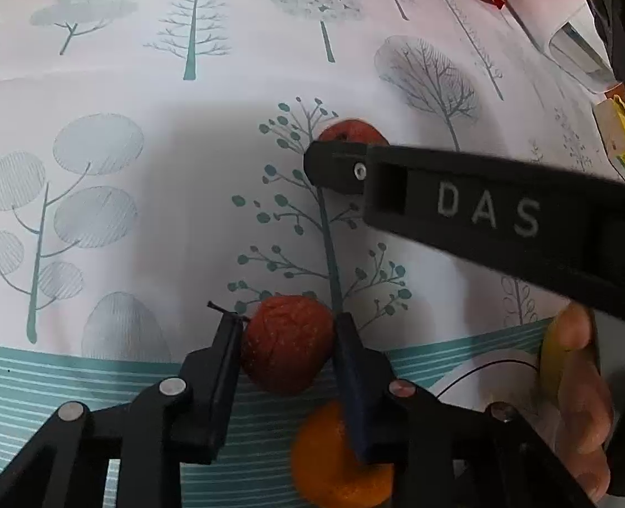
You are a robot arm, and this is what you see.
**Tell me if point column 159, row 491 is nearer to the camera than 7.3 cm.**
Yes.

